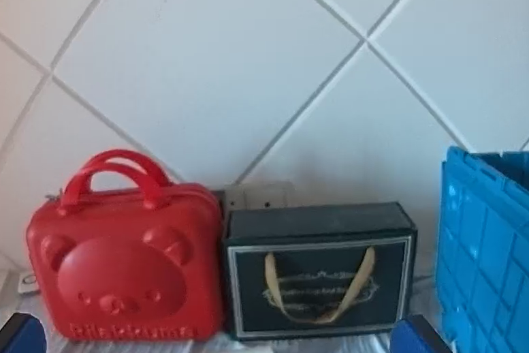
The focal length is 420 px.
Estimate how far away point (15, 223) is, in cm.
85.4
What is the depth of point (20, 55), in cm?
72.9
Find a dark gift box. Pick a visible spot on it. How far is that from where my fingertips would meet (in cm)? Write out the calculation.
Where the fingertips would meet: pixel (221, 308), depth ≈ 12.9 cm
Dark gift box: pixel (315, 271), depth ≈ 56.6 cm
Ahead = object depth − fingertip depth = 56.6 − 12.9 = 43.7 cm
Right of the fingertips ≈ 13.4 cm
Down from the fingertips ≈ 7.3 cm
Total distance = √(ahead² + right² + down²) = √(43.7² + 13.4² + 7.3²) = 46.3 cm
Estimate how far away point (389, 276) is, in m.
0.555
